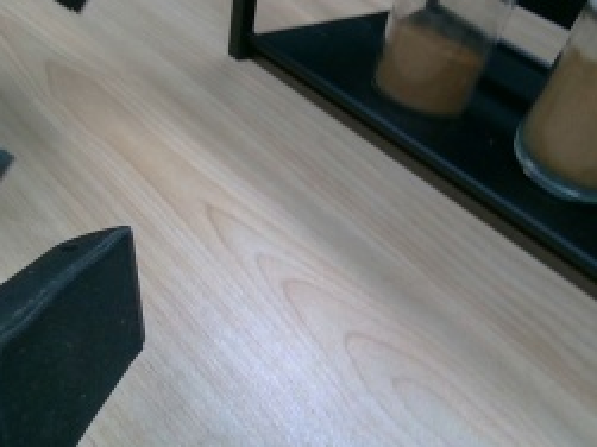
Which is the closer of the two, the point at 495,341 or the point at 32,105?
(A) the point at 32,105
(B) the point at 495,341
(B) the point at 495,341
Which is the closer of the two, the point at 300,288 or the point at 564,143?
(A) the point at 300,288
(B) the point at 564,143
(A) the point at 300,288
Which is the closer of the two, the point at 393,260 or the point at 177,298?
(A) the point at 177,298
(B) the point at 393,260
(A) the point at 177,298
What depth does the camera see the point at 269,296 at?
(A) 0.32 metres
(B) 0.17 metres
(B) 0.17 metres
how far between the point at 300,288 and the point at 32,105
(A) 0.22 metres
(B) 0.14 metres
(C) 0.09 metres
(B) 0.14 metres
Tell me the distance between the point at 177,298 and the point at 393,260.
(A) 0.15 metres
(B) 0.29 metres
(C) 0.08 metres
(C) 0.08 metres
